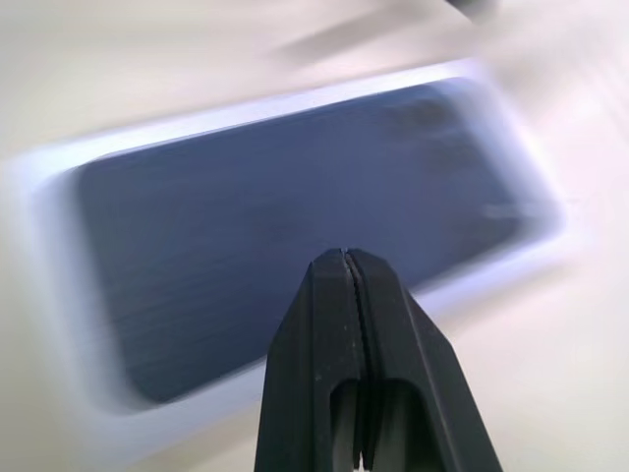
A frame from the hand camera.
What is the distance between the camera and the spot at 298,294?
7.6 centimeters
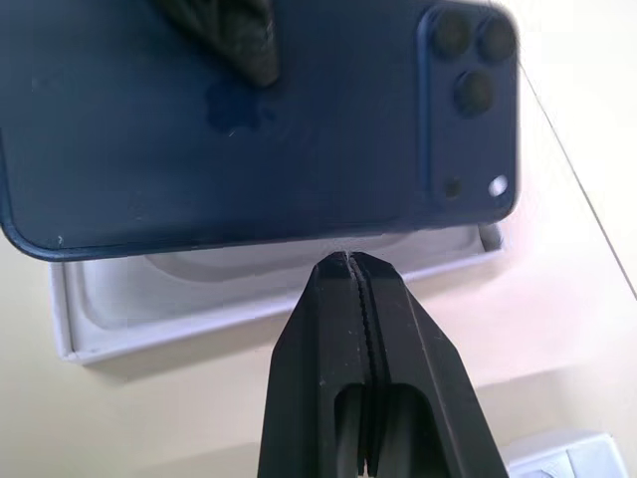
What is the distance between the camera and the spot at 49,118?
9.2 centimeters
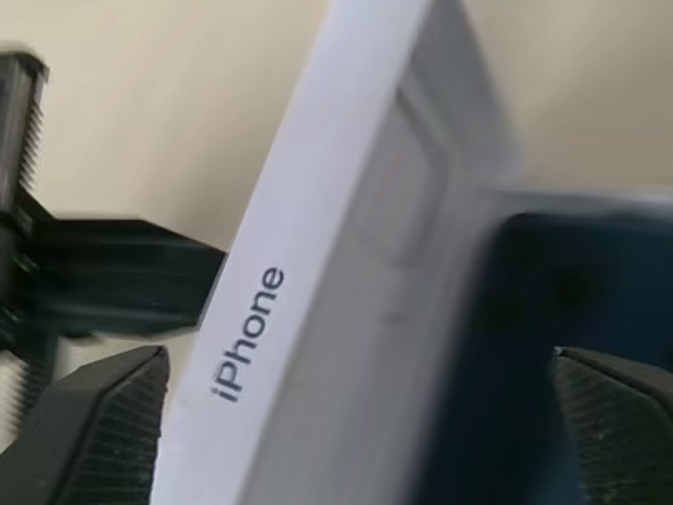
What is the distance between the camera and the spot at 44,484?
5.9 centimeters
